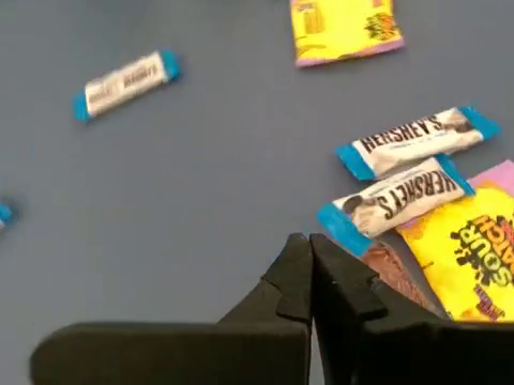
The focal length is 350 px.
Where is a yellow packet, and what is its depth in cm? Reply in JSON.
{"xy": [344, 28], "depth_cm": 25.9}
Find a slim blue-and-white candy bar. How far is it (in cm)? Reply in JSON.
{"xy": [153, 70], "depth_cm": 28.7}
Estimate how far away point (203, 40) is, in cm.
29.9
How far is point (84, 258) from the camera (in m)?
0.239
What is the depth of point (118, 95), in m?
0.285
